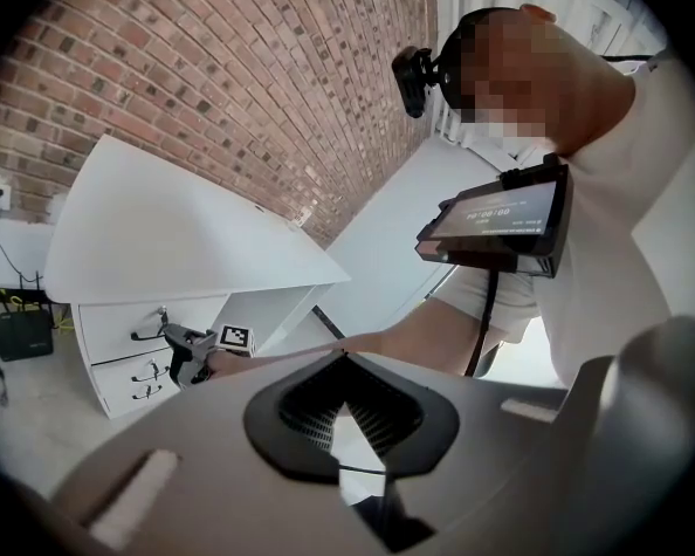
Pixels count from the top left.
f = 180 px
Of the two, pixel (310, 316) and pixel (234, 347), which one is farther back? pixel (310, 316)
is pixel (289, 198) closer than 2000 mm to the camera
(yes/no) Yes
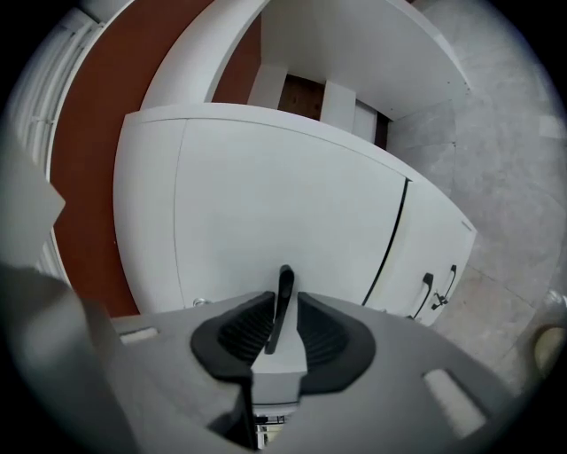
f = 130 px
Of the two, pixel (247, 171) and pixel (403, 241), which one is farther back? pixel (403, 241)
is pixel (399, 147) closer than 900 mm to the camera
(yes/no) Yes
